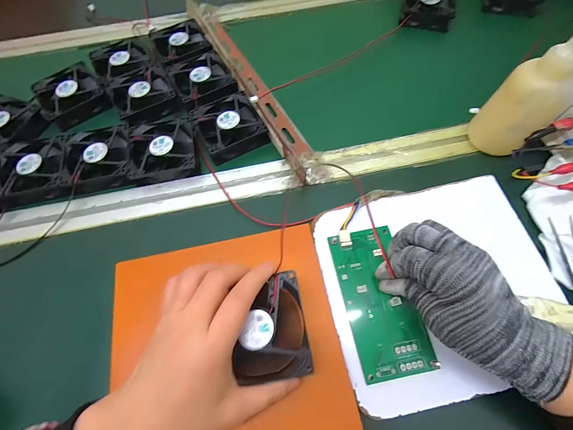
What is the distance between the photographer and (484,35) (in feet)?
1.682

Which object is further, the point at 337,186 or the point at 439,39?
the point at 439,39

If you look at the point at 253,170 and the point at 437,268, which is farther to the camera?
the point at 253,170

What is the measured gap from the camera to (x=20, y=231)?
389mm

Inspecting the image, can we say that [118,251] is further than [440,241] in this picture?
Yes

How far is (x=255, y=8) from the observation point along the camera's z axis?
504 millimetres

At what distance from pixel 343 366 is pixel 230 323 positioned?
4.58 inches

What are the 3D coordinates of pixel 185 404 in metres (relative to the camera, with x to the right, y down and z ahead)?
(-0.064, 0.121, 0.185)

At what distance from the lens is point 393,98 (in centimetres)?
56.6

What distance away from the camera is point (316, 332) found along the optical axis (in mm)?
264

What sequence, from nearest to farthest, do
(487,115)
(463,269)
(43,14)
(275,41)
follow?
(463,269), (487,115), (275,41), (43,14)

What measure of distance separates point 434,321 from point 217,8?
1.876 feet

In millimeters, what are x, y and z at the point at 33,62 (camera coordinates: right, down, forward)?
(-416, -250, 478)

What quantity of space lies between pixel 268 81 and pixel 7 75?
0.422 m

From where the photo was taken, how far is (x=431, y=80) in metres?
0.560

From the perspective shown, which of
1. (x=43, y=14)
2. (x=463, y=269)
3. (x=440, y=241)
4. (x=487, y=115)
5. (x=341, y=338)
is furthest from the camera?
(x=43, y=14)

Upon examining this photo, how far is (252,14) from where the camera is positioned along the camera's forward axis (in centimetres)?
49.5

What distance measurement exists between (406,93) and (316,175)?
348mm

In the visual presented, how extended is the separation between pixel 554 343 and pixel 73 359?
64.9 cm

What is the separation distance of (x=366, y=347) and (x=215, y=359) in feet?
0.453

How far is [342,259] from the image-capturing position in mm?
292

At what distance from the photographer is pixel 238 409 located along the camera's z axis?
208 millimetres

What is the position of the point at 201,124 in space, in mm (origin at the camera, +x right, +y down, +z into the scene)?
(-109, -116, 375)
